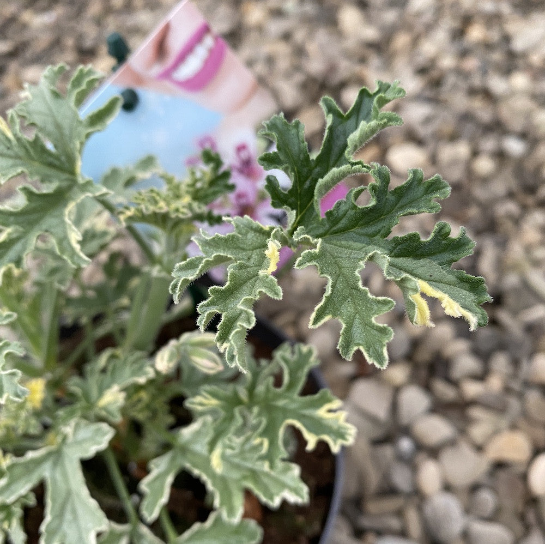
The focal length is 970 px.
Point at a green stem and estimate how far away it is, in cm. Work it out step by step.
Position in the image: (147, 312)
Opposite edges: (135, 349), (160, 271)
Size in the image = √((160 − 135)² + (349 − 271)²) = 82 px
True size ≈ 2.1 cm
Depth = focal length × true size ÷ size in the image = 970 × 2.1 ÷ 82 = 24.8 cm
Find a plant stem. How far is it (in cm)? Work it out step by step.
Position in the image: (120, 486)
Opposite edges: (106, 448), (135, 526)
Size in the image = √((135 − 106)² + (526 − 448)²) = 83 px
True size ≈ 2.2 cm
Depth = focal length × true size ÷ size in the image = 970 × 2.2 ÷ 83 = 25.7 cm
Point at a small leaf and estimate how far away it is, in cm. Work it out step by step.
Position in the image: (276, 404)
Opposite edges: (189, 398), (345, 412)
Size in the image = √((345 − 189)² + (412 − 398)²) = 157 px
True size ≈ 3.8 cm
Depth = focal length × true size ÷ size in the image = 970 × 3.8 ÷ 157 = 23.5 cm
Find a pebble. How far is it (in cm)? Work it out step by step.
Position in the image: (462, 464)
Opposite edges: (439, 453), (483, 475)
Size in the image = √((483 − 439)² + (475 − 453)²) = 49 px
True size ≈ 1.6 cm
Depth = focal length × true size ÷ size in the image = 970 × 1.6 ÷ 49 = 31.7 cm
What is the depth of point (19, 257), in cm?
21.2
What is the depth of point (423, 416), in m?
0.332
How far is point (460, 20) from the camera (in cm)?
41.3
